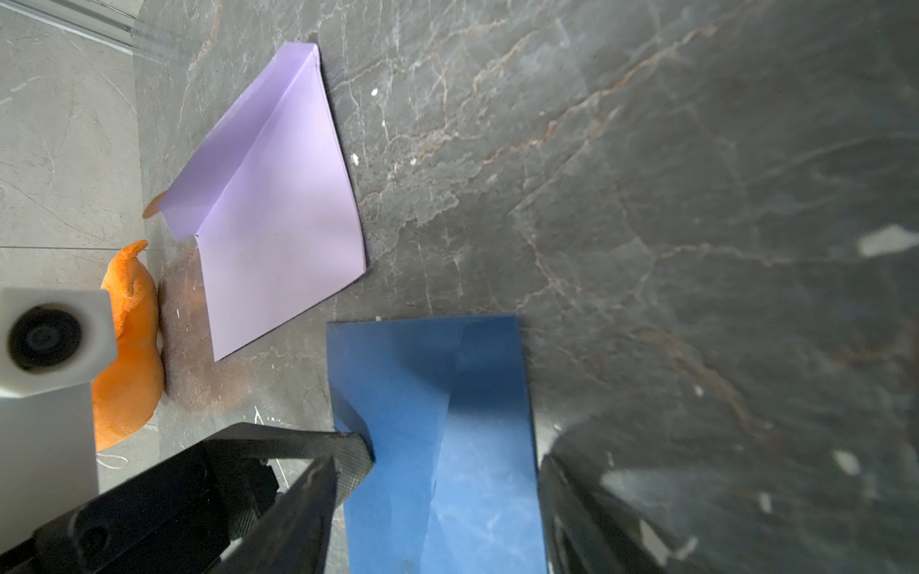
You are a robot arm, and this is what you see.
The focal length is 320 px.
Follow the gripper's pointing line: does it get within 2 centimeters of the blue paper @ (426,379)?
Yep.
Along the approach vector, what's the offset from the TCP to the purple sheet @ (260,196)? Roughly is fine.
About 14 centimeters.
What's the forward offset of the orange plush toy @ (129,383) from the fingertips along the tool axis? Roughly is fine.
About 21 centimeters.
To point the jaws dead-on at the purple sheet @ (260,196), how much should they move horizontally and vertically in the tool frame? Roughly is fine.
Left by 12 centimeters and up by 5 centimeters.
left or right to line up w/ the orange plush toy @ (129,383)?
Left.
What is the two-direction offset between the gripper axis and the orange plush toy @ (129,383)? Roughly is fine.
Left by 35 centimeters and down by 16 centimeters.
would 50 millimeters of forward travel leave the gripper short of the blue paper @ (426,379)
Nope.
